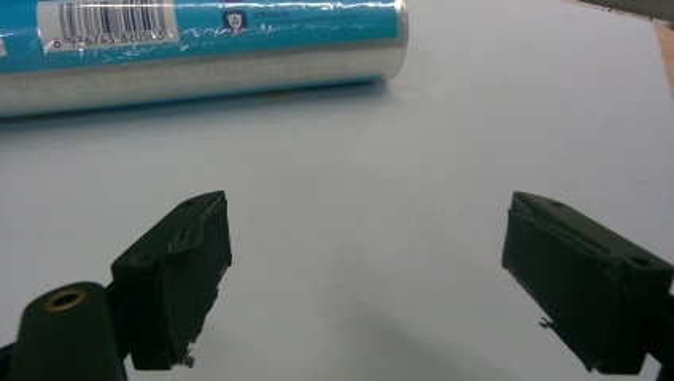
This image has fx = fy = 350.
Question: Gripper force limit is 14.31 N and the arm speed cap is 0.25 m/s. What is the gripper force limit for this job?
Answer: 14.31 N

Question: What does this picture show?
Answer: Two dark gripper fingers are open over a white surface, with a plastic-wrapped roll in a blue and white label lying behind them.

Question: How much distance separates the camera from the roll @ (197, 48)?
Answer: The roll @ (197, 48) sits 17.6 cm from the camera.

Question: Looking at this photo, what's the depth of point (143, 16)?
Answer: In camera coordinates, point (143, 16) has a depth of 16.4 cm.

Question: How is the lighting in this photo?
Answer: Fairly dim, with soft shadows.

